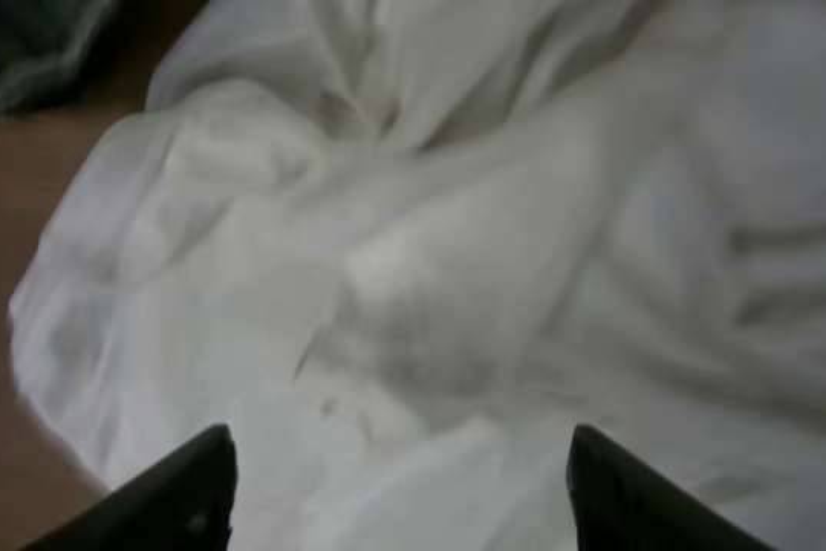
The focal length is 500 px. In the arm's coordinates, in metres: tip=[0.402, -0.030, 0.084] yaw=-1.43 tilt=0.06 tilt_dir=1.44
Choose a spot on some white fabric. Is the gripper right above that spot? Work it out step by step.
White fabric: at (464, 224)
Going straight down, the gripper lands at: (419, 260)
Gap right in the image ≈ 0.015 m
Gap up in the image ≈ 0.014 m
Image right, in the arm's axes = (cos(yaw), sin(yaw)) = (cos(-1.43), sin(-1.43)) = (0.140, -0.990)
Image up, in the arm's axes = (-sin(yaw), cos(yaw)) = (0.990, 0.140)
Move = gap right · image right + gap up · image up = 0.015 · (0.140, -0.990) + 0.014 · (0.990, 0.140) = (0.016, -0.013) m
Goal = tip + move = (0.402, -0.030) + (0.016, -0.013) = (0.418, -0.043) m
Distance to move = √(0.016² + (-0.013)²) = 0.021 m
Lined up (within 0.02 m)? 0.021 ≥ 0.02, so no
